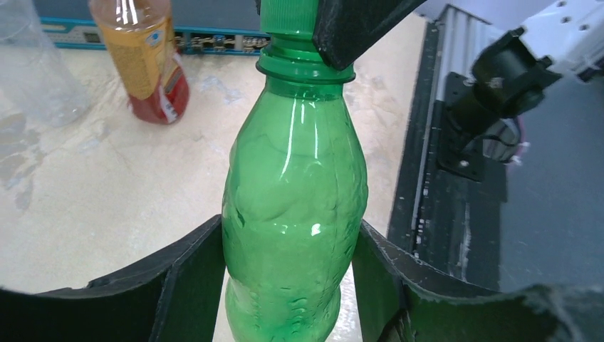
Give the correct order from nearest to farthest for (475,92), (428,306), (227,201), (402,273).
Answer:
(428,306), (402,273), (227,201), (475,92)

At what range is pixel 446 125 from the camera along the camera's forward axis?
1.533 ft

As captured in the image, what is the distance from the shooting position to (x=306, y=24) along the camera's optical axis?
83 mm

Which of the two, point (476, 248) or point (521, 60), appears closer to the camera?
point (521, 60)

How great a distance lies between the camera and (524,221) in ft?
1.39

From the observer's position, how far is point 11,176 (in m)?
0.31

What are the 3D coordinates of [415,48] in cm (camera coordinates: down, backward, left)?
(-22.1, -54.8, -19.7)

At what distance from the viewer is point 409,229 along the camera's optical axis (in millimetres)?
385

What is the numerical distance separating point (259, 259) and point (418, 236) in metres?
0.32

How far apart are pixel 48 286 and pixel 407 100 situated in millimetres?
495

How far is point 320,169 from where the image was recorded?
0.10 metres

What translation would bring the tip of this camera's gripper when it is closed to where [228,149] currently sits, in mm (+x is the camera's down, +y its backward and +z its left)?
(-53, -227, 87)

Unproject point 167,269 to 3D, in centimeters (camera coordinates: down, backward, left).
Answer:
(2.7, -8.4, 3.8)

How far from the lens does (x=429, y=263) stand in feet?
1.20

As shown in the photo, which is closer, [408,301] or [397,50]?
[408,301]

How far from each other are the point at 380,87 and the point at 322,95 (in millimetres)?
418

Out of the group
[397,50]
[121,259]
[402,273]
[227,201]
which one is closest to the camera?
[402,273]

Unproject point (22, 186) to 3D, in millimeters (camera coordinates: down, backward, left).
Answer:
(14, -304, 284)

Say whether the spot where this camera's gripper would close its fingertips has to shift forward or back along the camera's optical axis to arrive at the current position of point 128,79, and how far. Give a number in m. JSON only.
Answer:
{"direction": "forward", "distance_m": 0.143}

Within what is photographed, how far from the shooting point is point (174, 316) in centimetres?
8.4

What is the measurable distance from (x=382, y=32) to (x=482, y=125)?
1.378ft

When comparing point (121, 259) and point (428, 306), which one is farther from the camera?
point (121, 259)

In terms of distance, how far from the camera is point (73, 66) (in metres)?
0.38

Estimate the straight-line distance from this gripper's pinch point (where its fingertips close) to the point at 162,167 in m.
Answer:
0.25

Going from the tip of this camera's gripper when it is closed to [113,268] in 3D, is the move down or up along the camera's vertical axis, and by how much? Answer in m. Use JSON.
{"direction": "down", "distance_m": 0.067}

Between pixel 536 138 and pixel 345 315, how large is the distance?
43.8cm

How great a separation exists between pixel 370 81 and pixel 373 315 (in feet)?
1.43
